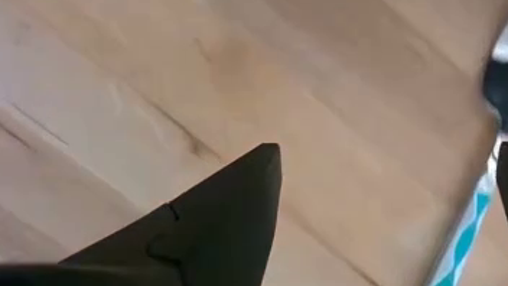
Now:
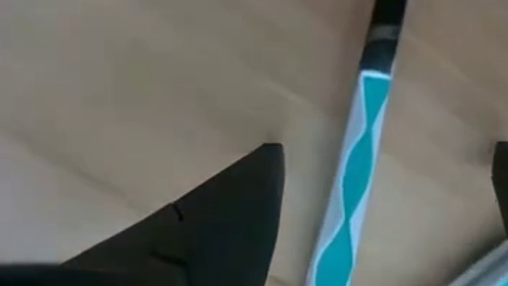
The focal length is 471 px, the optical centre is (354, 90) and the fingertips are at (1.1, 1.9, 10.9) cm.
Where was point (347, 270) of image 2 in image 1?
out of view
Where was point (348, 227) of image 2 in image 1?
[453, 274]
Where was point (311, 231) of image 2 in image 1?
[426, 273]
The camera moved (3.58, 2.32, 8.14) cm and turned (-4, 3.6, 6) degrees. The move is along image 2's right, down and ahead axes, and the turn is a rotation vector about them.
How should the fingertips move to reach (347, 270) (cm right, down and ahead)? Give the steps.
In image 1: out of view, so can't triangulate
Estimated depth ≈ 11.5 cm
Right of the camera = (x - centre x) * depth / focal length = (347 - 354) * 11.5 / 471 = -0.2 cm
Down from the camera = (y - centre y) * depth / focal length = (270 - 90) * 11.5 / 471 = 4.4 cm
From the fingertips = (right, down, depth) - fingertips = (-0.2, 4.4, 11.5) - (1.1, 1.9, 10.9) = (-1.3, 2.5, 0.6) cm
Between the fingers? no
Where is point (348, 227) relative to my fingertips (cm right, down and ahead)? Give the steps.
In image 1: (453, 274)
Lens distortion: small
With the camera's turn undone = (453, 274) rotated by (4, -3.6, -6) degrees = (437, 226)
Parallax in x = 437 - 348 = 89 px
Pixels from centre = 437 - 354 = 83 px
Depth = (focal length * move right - pixels from centre * move ahead) / parallax = (471 * 3.58 - 83 * 8.14) / 89 = (1686.18 - 675.62) / 89 = 1010.56 / 89 = 11.4 cm
Right of the camera = (x - centre x) * depth / focal length = (348 - 354) * 11.4 / 471 = -0.1 cm
Down from the camera = (y - centre y) * depth / focal length = (227 - 90) * 11.4 / 471 = 3.3 cm
From the fingertips = (right, down, depth) - fingertips = (-0.1, 3.3, 11.4) - (1.1, 1.9, 10.9) = (-1.2, 1.4, 0.5) cm
Between the fingers? maybe
